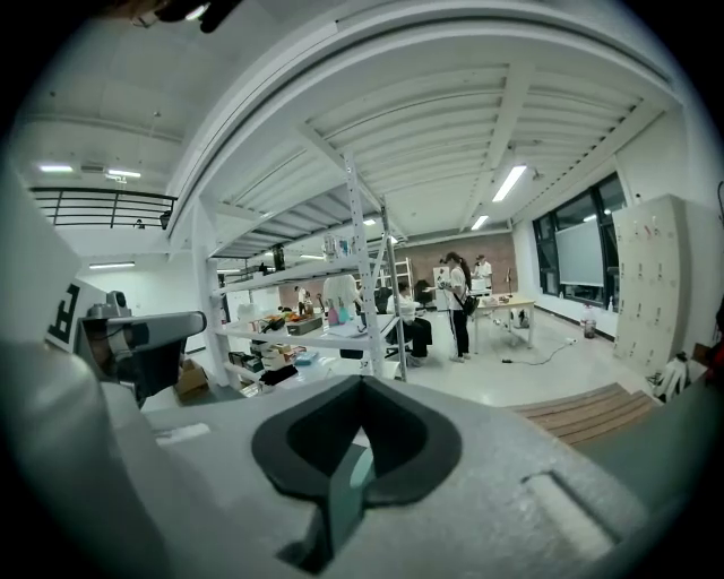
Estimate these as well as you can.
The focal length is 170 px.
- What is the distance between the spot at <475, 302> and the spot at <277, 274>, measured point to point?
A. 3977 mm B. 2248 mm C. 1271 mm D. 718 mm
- B
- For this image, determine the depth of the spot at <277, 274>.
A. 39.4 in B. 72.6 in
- A
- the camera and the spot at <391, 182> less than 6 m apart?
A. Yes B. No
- A
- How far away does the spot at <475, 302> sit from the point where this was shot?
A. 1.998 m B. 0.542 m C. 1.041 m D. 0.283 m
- A
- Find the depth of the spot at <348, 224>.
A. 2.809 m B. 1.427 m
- B
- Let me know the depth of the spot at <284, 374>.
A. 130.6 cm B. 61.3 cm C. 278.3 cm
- A
